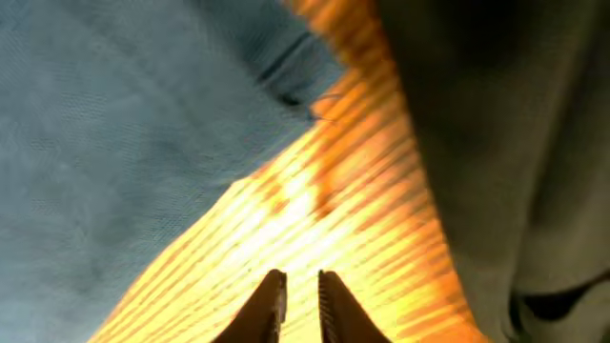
Lateral offset, tool tip to the blue fabric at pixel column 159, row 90? A rough figure will do.
Answer: 34 mm to the left
